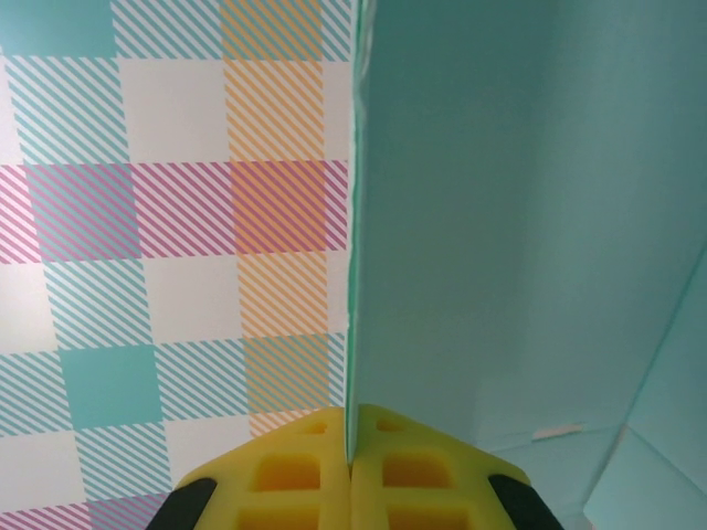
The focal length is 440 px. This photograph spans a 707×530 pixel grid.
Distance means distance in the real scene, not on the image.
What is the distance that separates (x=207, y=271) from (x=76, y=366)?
0.524 ft

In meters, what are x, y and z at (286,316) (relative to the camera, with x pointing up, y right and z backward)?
(-0.051, -0.061, -0.440)

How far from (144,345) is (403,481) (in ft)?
1.352

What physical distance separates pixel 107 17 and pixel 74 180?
141mm

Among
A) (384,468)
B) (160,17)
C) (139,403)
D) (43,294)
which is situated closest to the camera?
(384,468)

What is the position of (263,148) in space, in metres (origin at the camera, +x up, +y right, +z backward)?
(0.109, -0.077, -0.400)

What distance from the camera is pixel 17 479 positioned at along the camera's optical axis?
0.438m

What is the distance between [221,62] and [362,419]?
1.239ft

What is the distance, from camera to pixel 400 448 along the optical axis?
7.2cm

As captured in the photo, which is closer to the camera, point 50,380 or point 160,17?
point 160,17

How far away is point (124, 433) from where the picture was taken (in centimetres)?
44.4

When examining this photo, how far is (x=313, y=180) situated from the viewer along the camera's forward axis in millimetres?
412

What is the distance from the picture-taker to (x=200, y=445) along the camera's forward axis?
46.0 centimetres

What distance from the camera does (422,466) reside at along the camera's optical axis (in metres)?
0.073

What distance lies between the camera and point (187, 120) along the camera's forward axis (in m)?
0.385

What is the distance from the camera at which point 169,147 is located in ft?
1.273
